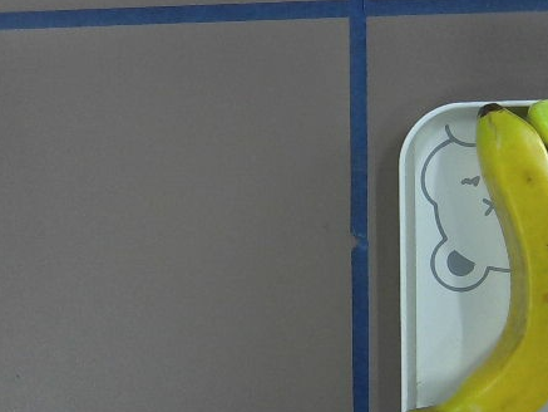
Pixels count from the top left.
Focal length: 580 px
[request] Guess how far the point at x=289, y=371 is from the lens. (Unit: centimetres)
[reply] 35.8 cm
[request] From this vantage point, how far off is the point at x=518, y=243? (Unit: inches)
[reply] 12.7 in
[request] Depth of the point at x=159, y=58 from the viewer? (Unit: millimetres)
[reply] 345 mm
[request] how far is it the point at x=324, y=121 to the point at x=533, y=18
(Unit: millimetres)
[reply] 133 mm
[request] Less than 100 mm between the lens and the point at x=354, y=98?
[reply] no
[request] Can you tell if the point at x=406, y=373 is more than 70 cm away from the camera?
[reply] no
